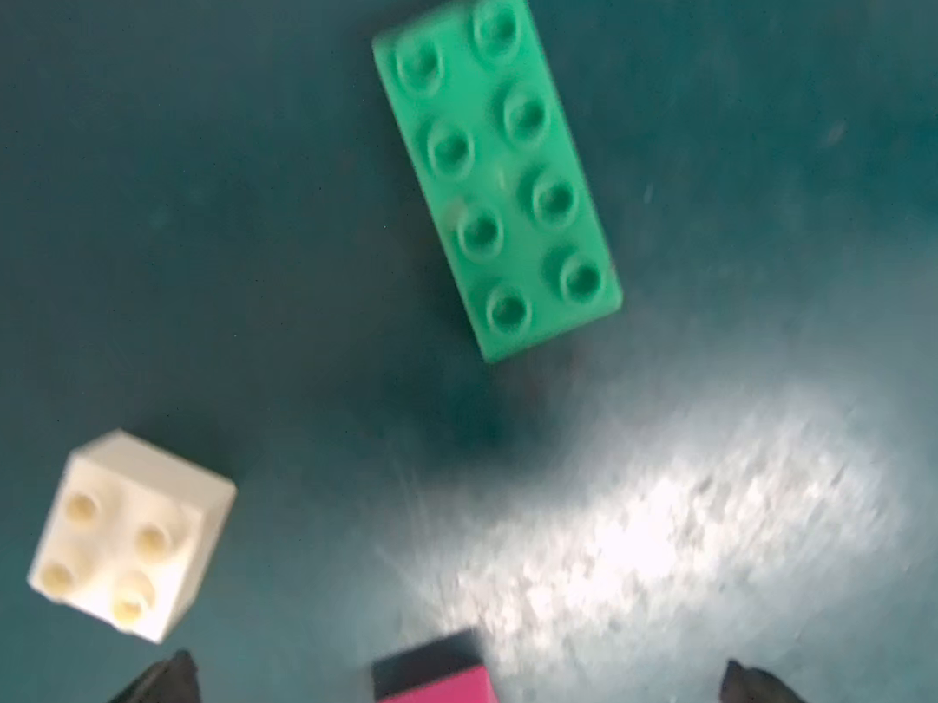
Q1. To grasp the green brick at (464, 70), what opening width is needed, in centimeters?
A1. about 3.1 cm

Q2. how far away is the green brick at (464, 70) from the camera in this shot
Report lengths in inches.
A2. about 4.6 in

